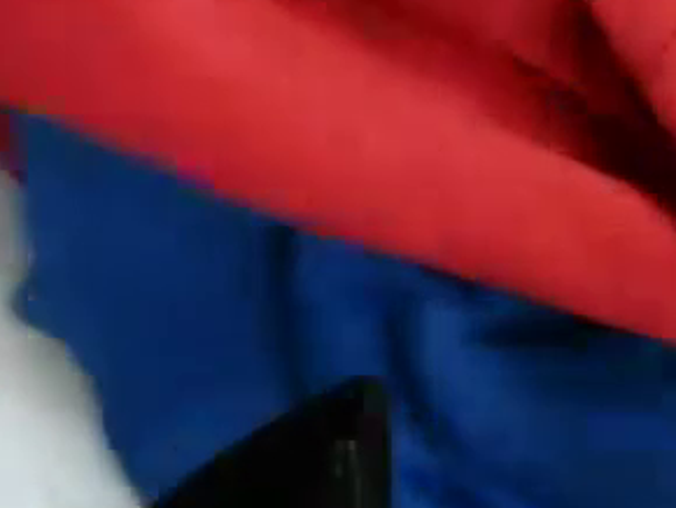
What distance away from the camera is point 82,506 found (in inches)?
7.68

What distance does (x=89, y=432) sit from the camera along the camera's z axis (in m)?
0.19

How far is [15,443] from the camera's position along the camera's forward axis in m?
0.19

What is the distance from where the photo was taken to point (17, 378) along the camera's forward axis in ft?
0.63

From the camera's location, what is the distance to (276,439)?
0.12 metres

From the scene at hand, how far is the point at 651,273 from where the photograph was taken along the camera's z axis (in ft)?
0.39

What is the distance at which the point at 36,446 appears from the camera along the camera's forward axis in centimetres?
19.3

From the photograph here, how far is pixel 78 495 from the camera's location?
19.5cm
